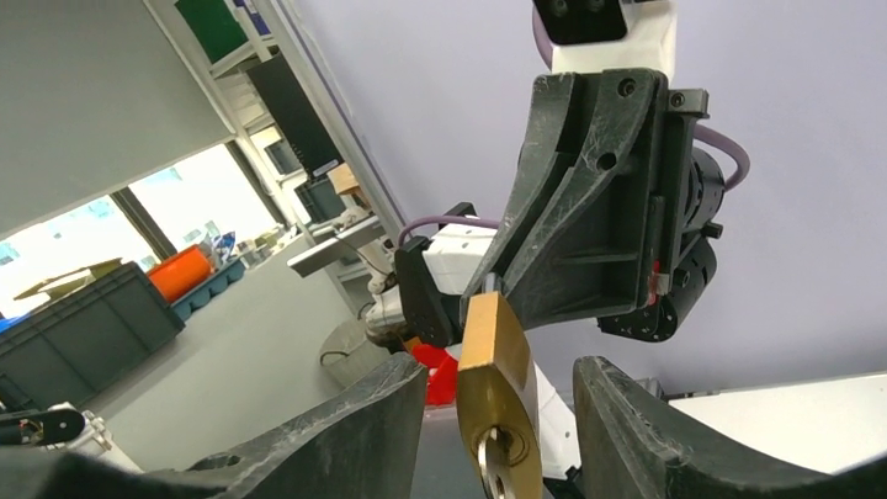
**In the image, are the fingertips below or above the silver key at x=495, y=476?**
above

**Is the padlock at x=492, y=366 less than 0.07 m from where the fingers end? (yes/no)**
yes

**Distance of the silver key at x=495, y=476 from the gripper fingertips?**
1.4 in

